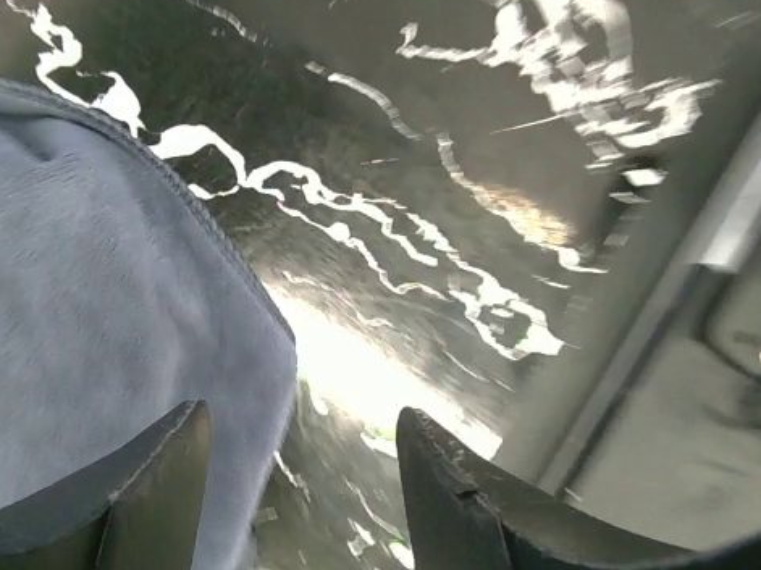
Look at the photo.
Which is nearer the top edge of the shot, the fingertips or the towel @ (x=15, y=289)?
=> The towel @ (x=15, y=289)
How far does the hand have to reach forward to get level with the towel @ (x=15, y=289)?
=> 2.9 inches
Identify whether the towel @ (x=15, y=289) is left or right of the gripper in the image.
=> Left
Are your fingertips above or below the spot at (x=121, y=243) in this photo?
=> Below
